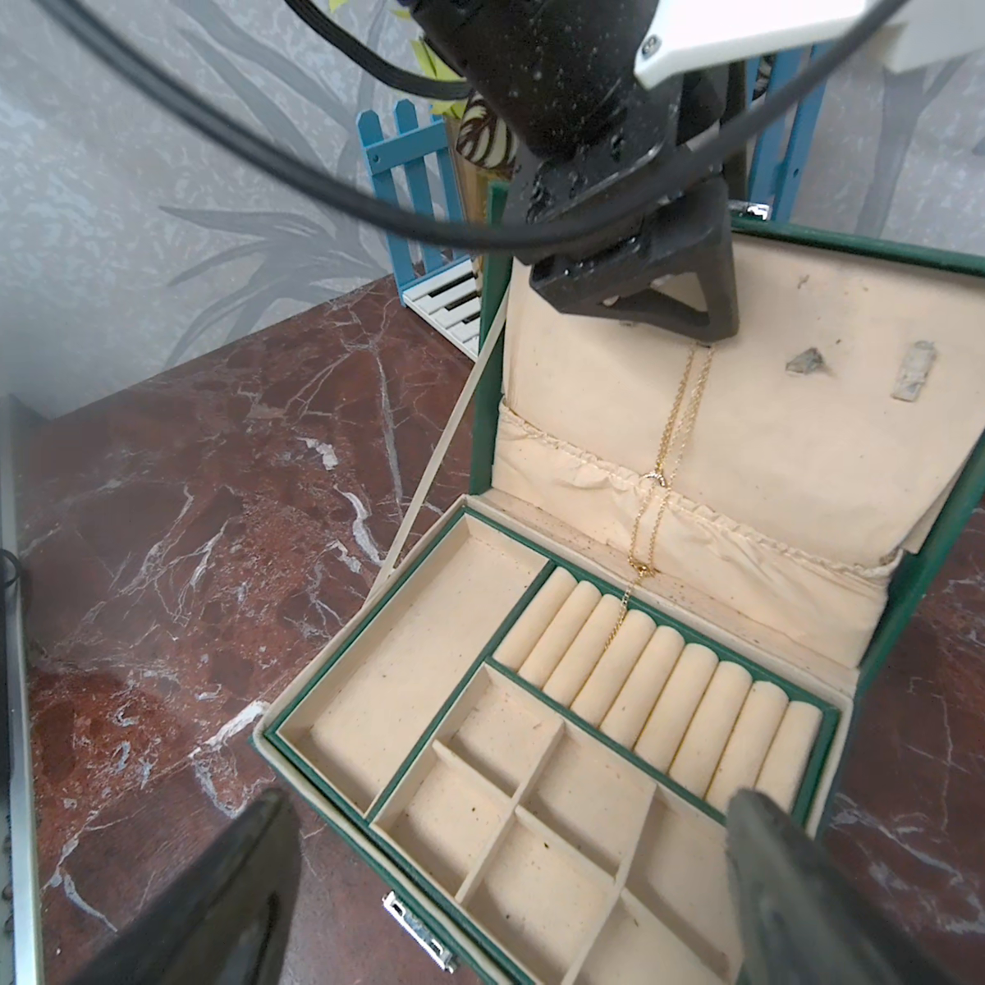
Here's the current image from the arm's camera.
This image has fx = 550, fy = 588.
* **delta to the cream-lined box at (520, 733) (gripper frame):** 0.3 cm to the right; 12.7 cm down; 12.9 cm forward
